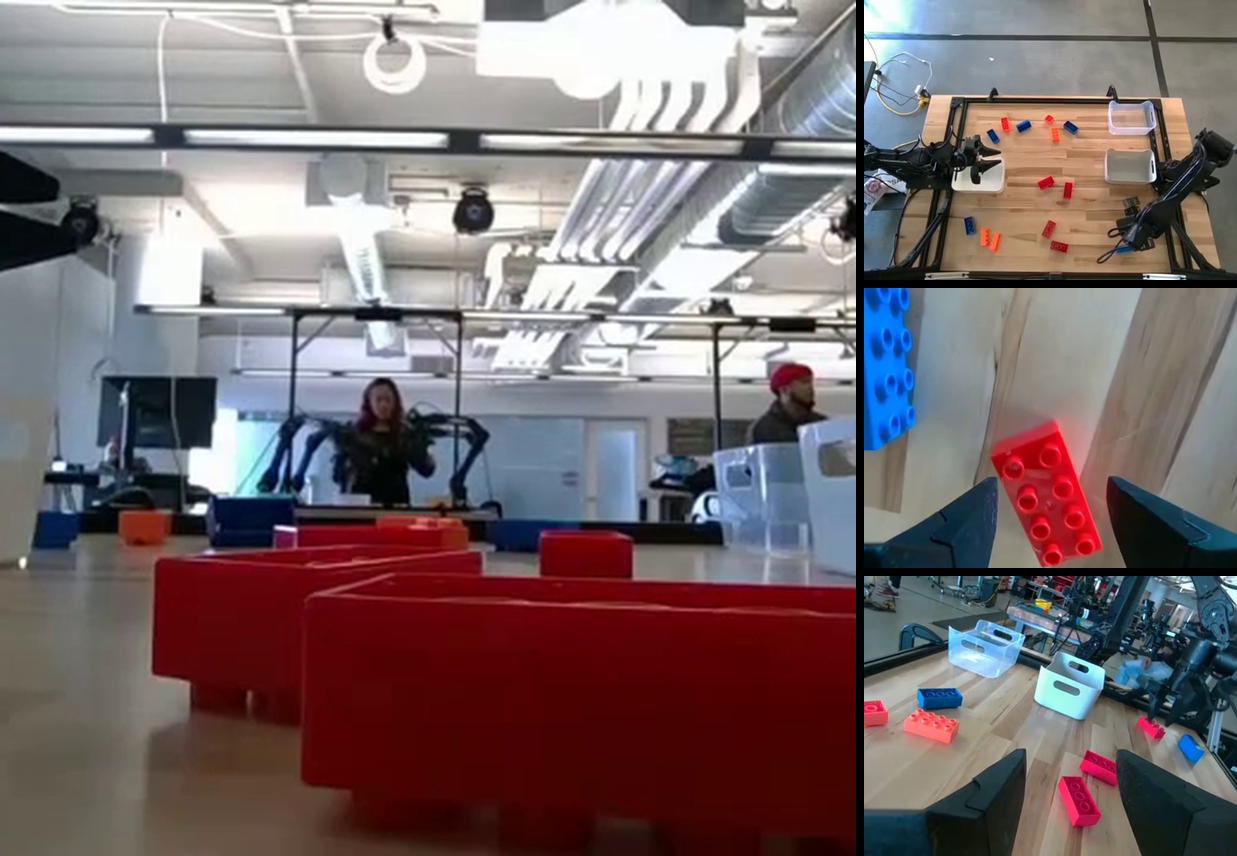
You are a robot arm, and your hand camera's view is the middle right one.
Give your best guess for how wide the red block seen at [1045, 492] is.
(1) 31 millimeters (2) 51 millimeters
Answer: 1
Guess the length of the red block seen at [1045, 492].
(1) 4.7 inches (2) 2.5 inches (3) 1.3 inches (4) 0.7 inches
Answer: 2
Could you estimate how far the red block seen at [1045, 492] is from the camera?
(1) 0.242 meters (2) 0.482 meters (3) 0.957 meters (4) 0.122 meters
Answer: 4
